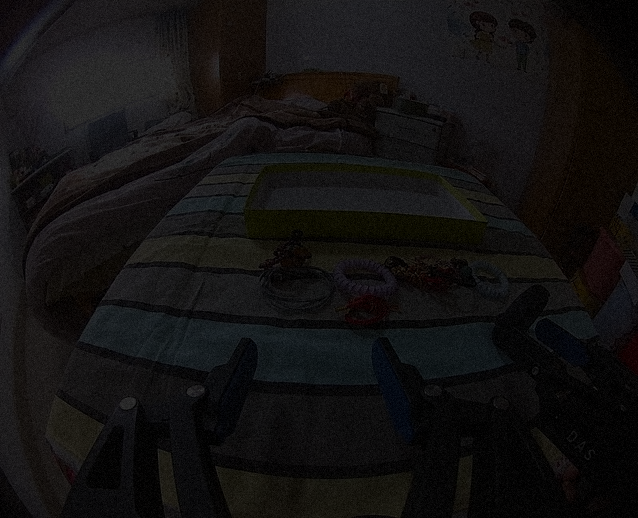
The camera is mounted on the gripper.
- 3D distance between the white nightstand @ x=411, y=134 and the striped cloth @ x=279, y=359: 139.0 centimeters.
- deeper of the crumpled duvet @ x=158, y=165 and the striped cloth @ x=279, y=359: The crumpled duvet.
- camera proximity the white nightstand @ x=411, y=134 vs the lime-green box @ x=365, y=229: The lime-green box.
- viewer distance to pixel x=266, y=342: 16.1 centimeters.
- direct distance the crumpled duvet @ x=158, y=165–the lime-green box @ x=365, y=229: 79.2 centimeters.
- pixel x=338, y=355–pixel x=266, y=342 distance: 4.9 centimeters.
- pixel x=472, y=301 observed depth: 19.2 centimeters.
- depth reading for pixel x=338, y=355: 15.6 centimeters.
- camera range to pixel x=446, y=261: 21.6 centimeters.
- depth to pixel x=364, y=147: 121.5 centimeters.
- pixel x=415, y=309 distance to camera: 18.7 centimeters.
